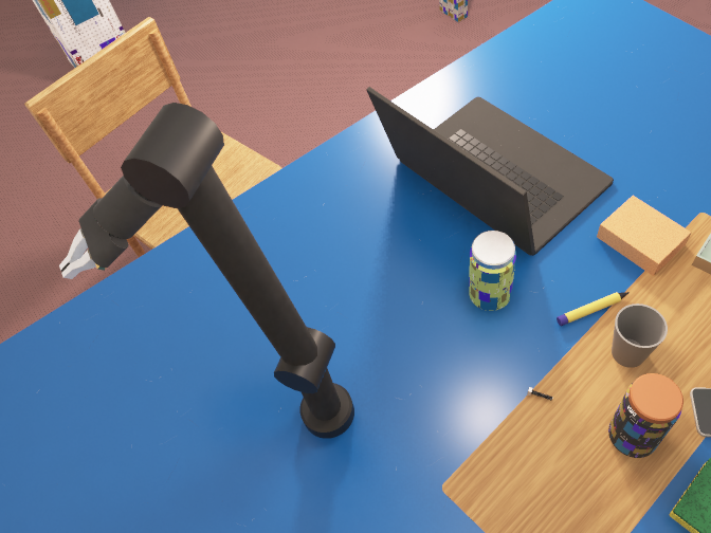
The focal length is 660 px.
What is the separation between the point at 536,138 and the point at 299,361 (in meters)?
0.736

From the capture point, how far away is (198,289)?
1.219m

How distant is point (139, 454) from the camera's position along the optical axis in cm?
105.6

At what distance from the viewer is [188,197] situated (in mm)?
569

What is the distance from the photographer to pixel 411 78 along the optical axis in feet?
9.398

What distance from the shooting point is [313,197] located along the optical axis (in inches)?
51.47

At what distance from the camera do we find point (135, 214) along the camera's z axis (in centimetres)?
85.1

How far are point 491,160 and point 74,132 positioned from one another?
3.943ft

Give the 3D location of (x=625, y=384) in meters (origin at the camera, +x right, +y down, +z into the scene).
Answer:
(0.421, 0.184, 1.008)

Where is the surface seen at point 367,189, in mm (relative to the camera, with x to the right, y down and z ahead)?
(24, -151, 1300)

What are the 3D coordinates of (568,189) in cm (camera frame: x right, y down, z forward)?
(40.0, -14.4, 122.0)

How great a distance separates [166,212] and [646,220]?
4.508 ft

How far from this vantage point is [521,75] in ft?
4.679

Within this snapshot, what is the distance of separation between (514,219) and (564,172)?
0.782ft

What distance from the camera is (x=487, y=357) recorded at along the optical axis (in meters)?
1.065

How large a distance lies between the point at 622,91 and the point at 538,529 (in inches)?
36.06

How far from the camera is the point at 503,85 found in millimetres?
1417
